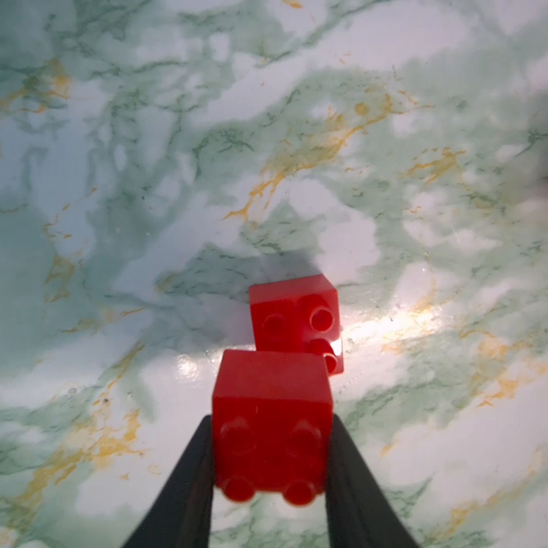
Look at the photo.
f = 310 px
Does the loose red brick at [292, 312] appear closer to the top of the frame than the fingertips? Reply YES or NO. YES
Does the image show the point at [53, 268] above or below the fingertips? above
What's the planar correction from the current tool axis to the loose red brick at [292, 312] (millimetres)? right: 10 / up: 21
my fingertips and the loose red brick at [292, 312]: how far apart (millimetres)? 37
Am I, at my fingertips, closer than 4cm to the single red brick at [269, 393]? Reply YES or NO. YES
